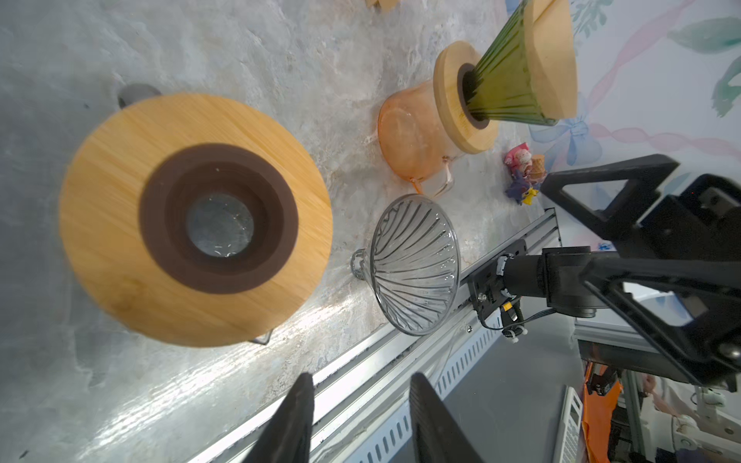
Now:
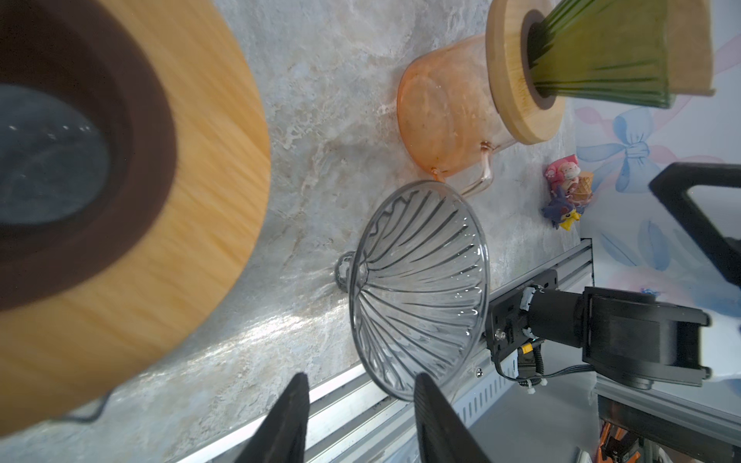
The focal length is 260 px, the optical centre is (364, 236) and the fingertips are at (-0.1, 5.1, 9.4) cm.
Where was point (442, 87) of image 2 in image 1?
[410, 111]
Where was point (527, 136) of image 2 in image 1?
[472, 150]
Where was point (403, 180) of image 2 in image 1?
[390, 190]
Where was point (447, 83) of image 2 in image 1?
[413, 107]
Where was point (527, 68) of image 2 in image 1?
[464, 105]
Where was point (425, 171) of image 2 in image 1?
[405, 180]
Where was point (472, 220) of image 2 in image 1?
[442, 214]
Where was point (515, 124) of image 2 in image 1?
[462, 144]
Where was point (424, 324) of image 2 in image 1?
[422, 291]
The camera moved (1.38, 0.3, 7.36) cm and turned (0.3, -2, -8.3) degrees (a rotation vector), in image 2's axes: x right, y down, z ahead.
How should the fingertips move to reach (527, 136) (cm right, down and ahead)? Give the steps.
Match in image 1: (472, 150)
Lens distortion: small
Without the rotation = (472, 150) rotated by (-0.3, 2, 8.3) degrees = (494, 168)
Disparity in x = 494 - 527 = -33 px
Pixels from centre = 494 - 364 = 130 px
Depth = (focal length * move right - pixels from centre * move ahead) / disparity = (260 * 1.38 - 130 * 7.36) / (-33) = (358.8 - 956.8) / (-33) = -598 / (-33) = 18.1 cm
Right of the camera: about 11.4 cm
Down from the camera: about -6.6 cm
Offset = (right, down, depth) - fingertips = (11.4, -6.6, 18.1) - (-0.1, 5.1, 9.4) = (11.5, -11.7, 8.7) cm
Is that point where the fingertips would close? no
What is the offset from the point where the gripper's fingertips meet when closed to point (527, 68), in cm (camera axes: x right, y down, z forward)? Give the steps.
Match in image 1: (464, 105)
Lens distortion: small
Without the rotation = (464, 105) rotated by (-0.3, 2, 8.3) degrees = (492, 121)
Disparity in y = 121 - 68 = 53 px
Pixels from centre = 121 - 236 = -115 px
Depth = (focal length * move down - pixels from centre * move ahead) / disparity = (260 * 0.3 - (-115) * 7.36) / 53 = (78 - (-846.4)) / 53 = 924.4 / 53 = 17.4 cm
Right of the camera: about 10.9 cm
Down from the camera: about -10.6 cm
Offset = (right, down, depth) - fingertips = (10.9, -10.6, 17.4) - (-0.1, 5.1, 9.4) = (11.0, -15.7, 8.0) cm
Is that point where the fingertips would close? no
